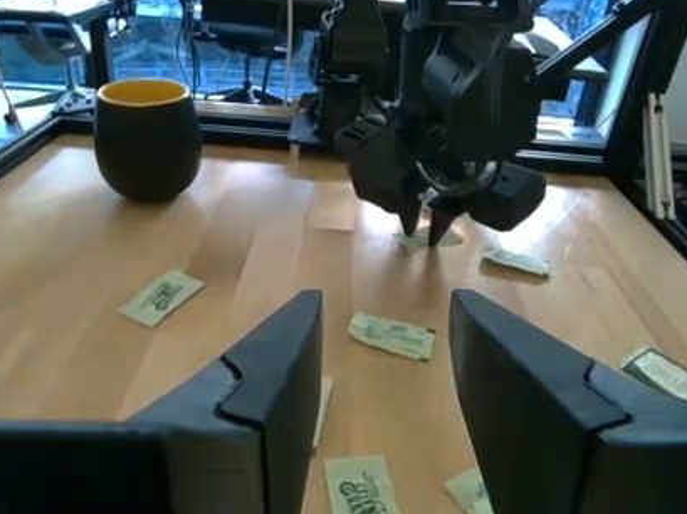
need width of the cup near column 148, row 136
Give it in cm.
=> 10.0 centimeters
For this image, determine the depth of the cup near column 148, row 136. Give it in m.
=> About 0.509 meters from the camera.
